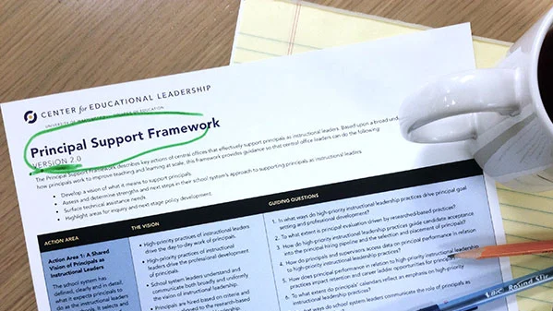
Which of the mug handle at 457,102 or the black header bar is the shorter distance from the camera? the mug handle
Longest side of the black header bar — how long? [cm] 23.5 centimetres
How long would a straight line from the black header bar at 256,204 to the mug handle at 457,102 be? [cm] 13.6 centimetres
